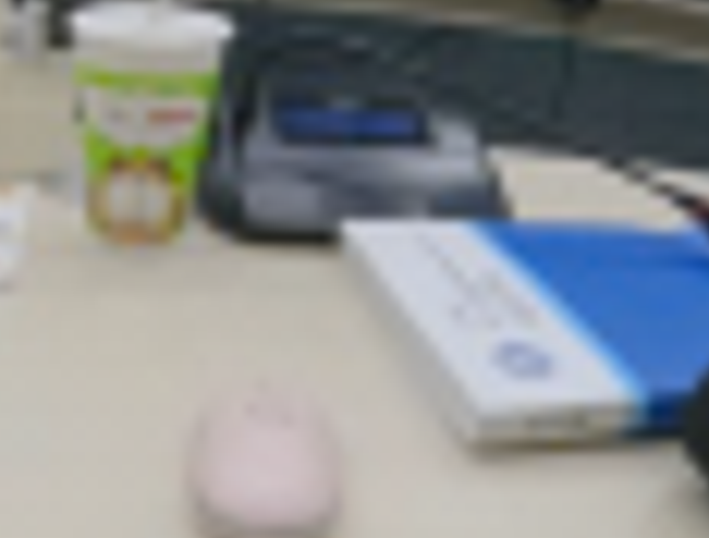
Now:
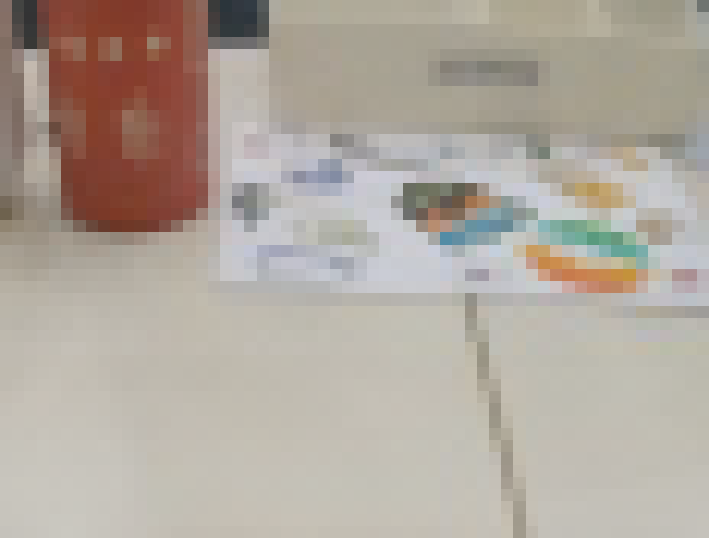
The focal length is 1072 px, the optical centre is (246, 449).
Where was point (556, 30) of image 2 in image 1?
out of view
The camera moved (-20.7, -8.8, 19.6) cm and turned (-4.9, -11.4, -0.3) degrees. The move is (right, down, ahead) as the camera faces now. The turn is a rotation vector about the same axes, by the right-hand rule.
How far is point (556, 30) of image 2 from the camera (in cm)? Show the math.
Match in image 1: out of view, so can't triangulate
Depth ≈ 47.9 cm
